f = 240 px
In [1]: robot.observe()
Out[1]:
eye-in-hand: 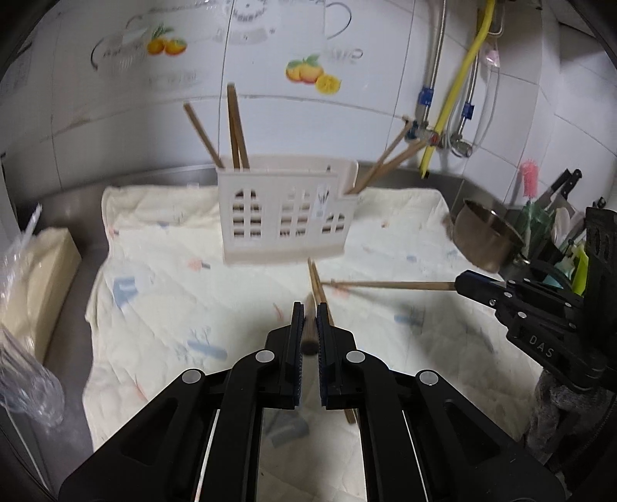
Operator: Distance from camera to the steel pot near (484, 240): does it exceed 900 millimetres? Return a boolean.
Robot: False
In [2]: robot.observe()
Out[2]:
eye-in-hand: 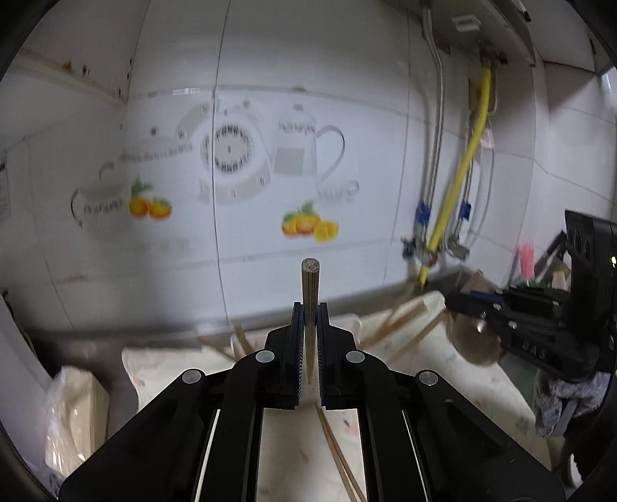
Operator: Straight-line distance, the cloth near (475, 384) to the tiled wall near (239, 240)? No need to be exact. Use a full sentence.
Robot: The distance from the cloth near (475, 384) to the tiled wall near (239, 240) is 544 millimetres.
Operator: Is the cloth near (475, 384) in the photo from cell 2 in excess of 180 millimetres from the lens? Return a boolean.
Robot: True
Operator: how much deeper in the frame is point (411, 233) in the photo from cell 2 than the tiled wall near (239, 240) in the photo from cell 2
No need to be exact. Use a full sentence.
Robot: Seen from the camera, point (411, 233) in the photo from cell 2 lies further off than the tiled wall near (239, 240) in the photo from cell 2 by about 139 millimetres.
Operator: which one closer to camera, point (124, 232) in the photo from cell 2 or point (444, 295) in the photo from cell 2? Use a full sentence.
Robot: From the camera's viewpoint, the closer of point (124, 232) in the photo from cell 2 and point (444, 295) in the photo from cell 2 is point (124, 232) in the photo from cell 2.
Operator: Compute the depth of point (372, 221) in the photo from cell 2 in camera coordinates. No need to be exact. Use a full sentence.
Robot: Point (372, 221) in the photo from cell 2 lies at roughly 423 millimetres from the camera.
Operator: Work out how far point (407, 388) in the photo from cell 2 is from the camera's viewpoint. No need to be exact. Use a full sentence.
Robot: Measured from the camera, point (407, 388) in the photo from cell 2 is 64 millimetres away.
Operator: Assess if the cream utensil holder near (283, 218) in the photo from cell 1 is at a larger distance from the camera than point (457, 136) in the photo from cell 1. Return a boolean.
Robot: False
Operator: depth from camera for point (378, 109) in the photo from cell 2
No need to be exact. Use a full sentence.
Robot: Point (378, 109) in the photo from cell 2 sits 336 millimetres from the camera.
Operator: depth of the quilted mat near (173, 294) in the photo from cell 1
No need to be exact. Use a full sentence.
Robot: The quilted mat near (173, 294) in the photo from cell 1 appears at a camera distance of 266 millimetres.
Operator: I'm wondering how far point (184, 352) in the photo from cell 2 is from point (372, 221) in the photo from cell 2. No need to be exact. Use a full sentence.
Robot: The distance separating point (372, 221) in the photo from cell 2 and point (184, 352) in the photo from cell 2 is roughly 399 millimetres.
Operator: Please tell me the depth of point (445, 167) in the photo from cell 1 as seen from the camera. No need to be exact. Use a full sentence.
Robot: The distance between the camera and point (445, 167) in the photo from cell 1 comes out to 544 millimetres.
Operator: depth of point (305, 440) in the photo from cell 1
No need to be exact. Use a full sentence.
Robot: The camera depth at point (305, 440) in the photo from cell 1 is 163 millimetres.
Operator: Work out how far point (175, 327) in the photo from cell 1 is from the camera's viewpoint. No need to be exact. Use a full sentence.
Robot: The camera depth at point (175, 327) in the photo from cell 1 is 232 millimetres.
